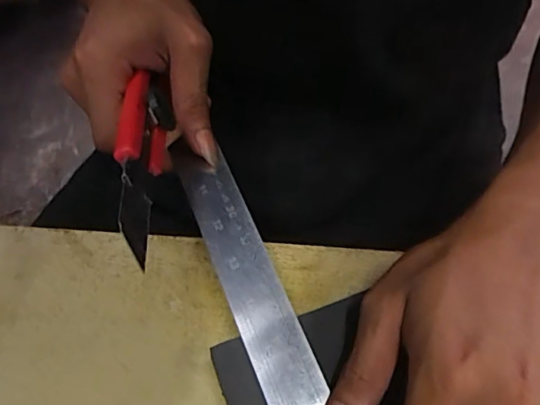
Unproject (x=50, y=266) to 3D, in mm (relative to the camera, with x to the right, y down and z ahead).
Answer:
(-129, 38, 283)

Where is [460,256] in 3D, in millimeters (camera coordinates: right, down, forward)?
(83, 25, 221)

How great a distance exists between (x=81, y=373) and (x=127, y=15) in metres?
0.189

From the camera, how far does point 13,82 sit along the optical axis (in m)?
1.358

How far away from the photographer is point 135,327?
263 millimetres

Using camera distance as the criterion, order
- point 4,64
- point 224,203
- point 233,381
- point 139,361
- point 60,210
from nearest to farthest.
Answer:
point 233,381
point 139,361
point 224,203
point 60,210
point 4,64

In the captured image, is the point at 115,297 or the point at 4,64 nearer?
the point at 115,297

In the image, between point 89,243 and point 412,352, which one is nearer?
point 412,352

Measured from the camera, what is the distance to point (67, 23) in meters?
1.451

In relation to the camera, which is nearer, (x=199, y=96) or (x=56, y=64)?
(x=199, y=96)

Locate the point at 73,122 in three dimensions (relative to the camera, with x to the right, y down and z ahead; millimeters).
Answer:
(-498, -199, 1253)

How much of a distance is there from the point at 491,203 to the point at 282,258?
0.111 meters

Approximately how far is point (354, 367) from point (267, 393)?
43mm

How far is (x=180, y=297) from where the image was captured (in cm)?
27.3

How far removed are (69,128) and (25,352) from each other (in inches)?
43.01

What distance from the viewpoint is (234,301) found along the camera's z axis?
24.8cm

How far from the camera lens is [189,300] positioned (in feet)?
0.891

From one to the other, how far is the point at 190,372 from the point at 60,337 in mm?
75

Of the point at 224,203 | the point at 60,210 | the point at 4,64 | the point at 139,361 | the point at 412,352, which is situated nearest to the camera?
the point at 412,352

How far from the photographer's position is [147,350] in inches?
10.11

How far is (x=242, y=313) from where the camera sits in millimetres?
244

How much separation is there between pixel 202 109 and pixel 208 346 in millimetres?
133

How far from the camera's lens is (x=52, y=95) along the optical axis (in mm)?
1306
